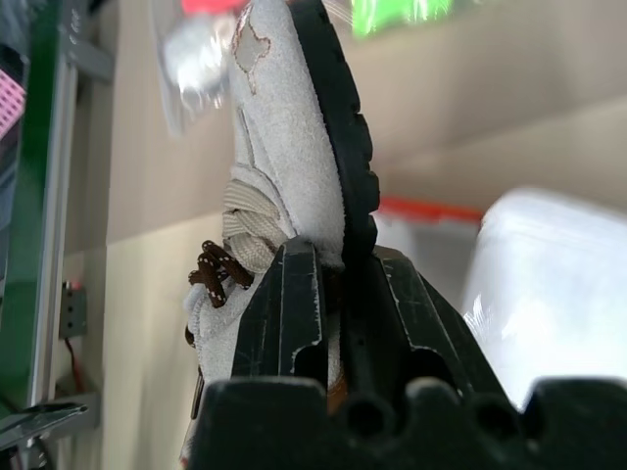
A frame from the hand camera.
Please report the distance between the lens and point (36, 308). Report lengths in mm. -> 409
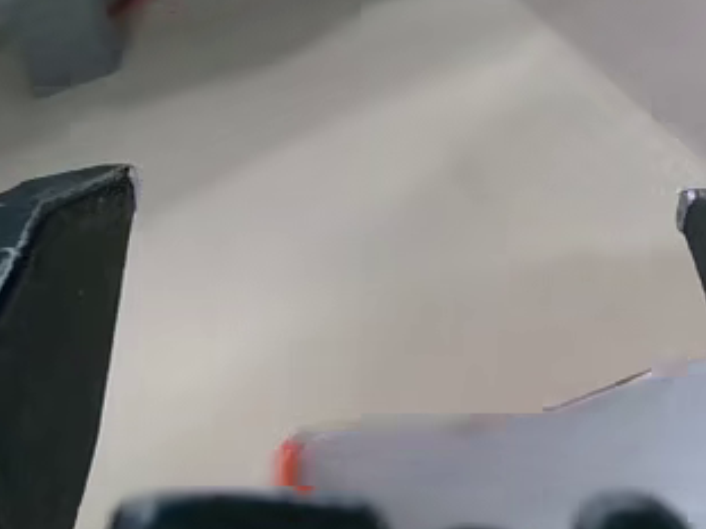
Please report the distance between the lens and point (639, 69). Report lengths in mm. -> 359
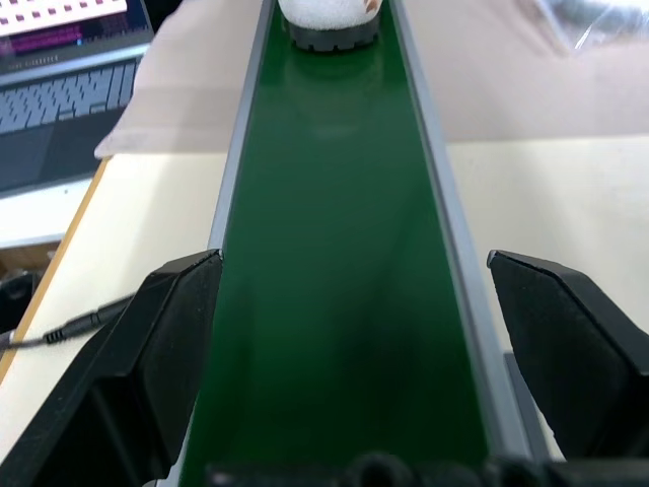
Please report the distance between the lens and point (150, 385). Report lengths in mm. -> 62
